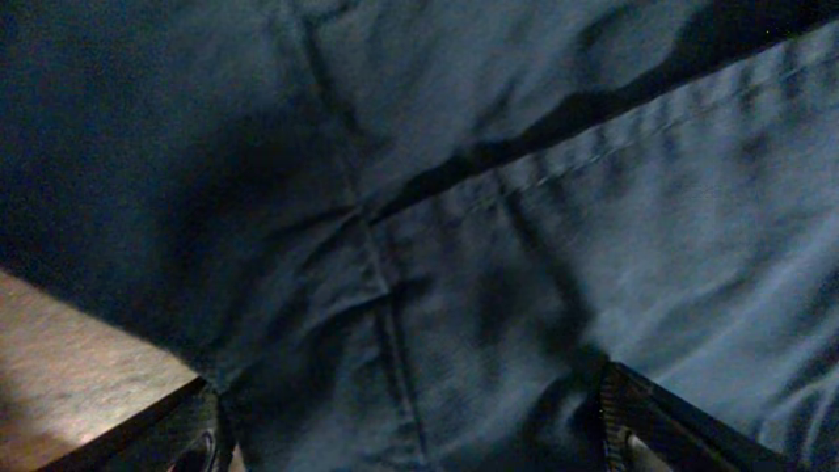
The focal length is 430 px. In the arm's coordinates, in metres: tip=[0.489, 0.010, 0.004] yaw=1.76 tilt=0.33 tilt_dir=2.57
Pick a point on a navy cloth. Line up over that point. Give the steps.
Navy cloth: pixel (409, 203)
Going straight down, the gripper lands at: (416, 387)
Offset right in the image ~ -0.001 m
Offset up in the image ~ 0.040 m
Image right, in the arm's axes = (cos(yaw), sin(yaw)) = (cos(1.76), sin(1.76)) = (-0.188, 0.982)
Image up, in the arm's axes = (-sin(yaw), cos(yaw)) = (-0.982, -0.188)
Move = offset right * image right + offset up * image up = -0.001 * (-0.188, 0.982) + 0.040 * (-0.982, -0.188) = (-0.039, -0.009) m
Target = tip + move = (0.489, 0.010) + (-0.039, -0.009) = (0.450, 0.001) m
Length of the move = sqrt((-0.039)**2 + (-0.009)**2) = 0.040 m
Lined up before the move (within 0.02 m)? 0.040 >= 0.02, so no
